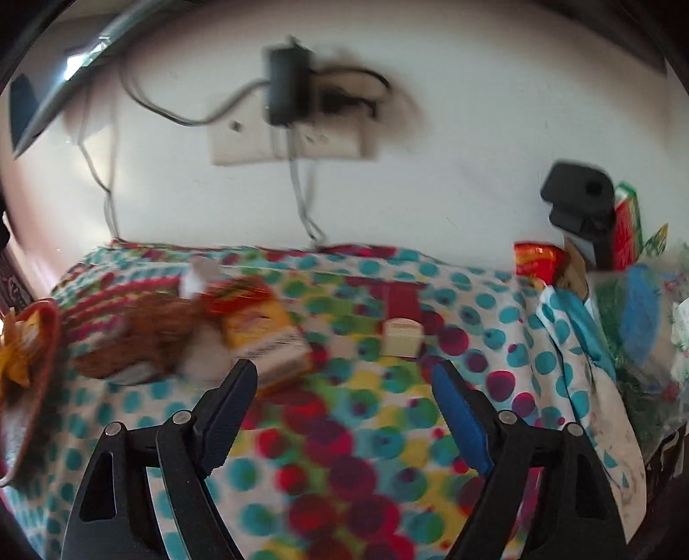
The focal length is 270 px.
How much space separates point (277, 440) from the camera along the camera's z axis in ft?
0.517

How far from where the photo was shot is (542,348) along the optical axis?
197 mm

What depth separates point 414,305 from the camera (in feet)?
0.692

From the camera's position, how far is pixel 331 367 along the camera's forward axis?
0.202m

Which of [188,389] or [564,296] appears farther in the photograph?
[564,296]

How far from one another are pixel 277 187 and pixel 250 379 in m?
0.231

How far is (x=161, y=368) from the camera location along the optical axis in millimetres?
144

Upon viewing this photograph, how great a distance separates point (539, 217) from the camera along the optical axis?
0.234m

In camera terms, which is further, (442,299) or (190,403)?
(442,299)

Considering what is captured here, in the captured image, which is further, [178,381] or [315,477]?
[178,381]

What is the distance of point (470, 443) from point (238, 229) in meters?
0.330

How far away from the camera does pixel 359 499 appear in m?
0.128

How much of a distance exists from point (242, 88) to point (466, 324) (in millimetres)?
317

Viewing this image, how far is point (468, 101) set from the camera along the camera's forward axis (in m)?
0.176

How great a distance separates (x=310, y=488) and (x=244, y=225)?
292mm

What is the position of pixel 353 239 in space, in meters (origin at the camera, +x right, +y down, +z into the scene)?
(0.011, -0.061, 0.303)

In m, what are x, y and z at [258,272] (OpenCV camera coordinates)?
(-0.098, -0.023, 0.290)

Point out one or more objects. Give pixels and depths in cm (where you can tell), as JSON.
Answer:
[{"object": "small beige box", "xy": [403, 338], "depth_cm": 19.2}, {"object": "brown wrapper", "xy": [142, 336], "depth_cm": 13.7}, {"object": "green-blue bag", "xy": [637, 319]}, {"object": "yellow box", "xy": [267, 336], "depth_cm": 18.8}, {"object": "black adapter", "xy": [287, 86], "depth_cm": 15.3}]
